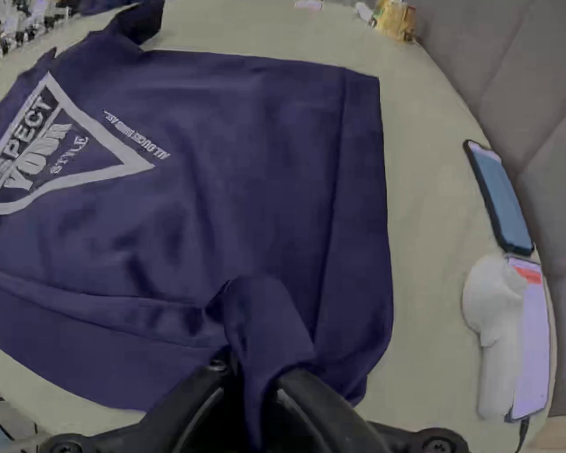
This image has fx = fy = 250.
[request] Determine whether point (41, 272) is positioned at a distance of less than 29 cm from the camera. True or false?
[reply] true
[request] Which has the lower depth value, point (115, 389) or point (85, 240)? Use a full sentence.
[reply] Of point (115, 389) and point (85, 240), nearest the camera position is point (115, 389).
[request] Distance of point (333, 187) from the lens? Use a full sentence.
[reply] The distance between the lens and point (333, 187) is 19.9 cm.
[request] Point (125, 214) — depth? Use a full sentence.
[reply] Seen from the camera, point (125, 214) lies at a depth of 16.1 cm.
